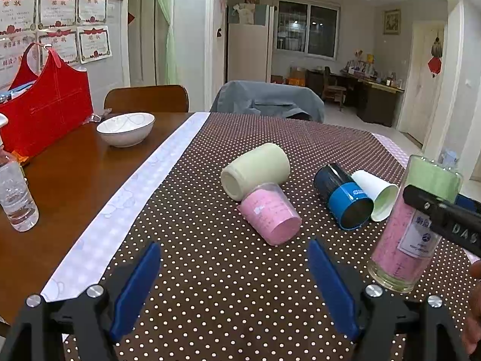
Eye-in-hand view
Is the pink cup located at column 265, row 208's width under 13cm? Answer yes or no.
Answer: yes
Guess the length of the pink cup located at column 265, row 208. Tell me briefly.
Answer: Around 8.5cm, longest side.
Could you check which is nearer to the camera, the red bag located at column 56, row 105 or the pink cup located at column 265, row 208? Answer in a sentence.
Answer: The pink cup is nearer the lens.
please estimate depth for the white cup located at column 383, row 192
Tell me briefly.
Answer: Around 34.9cm.
